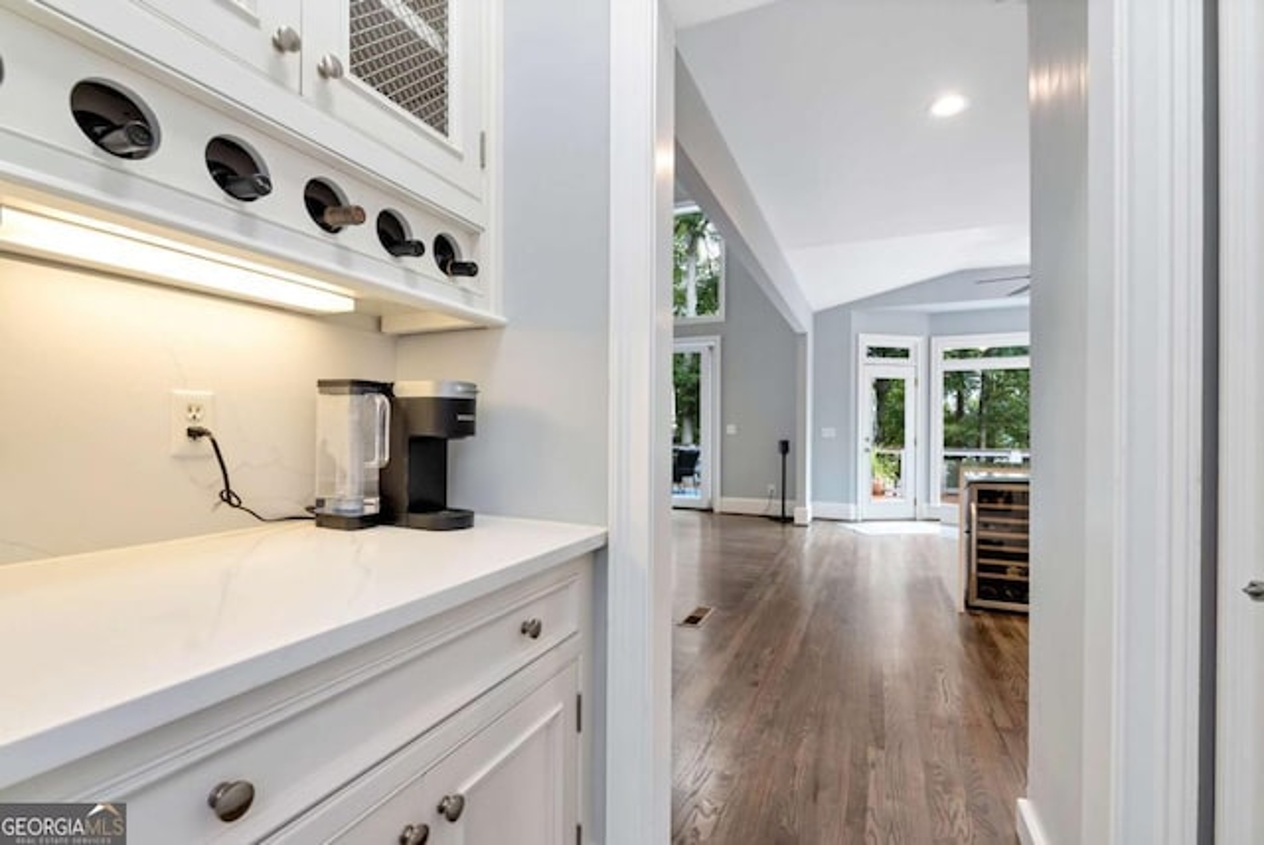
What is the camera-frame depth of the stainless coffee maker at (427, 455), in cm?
122.5
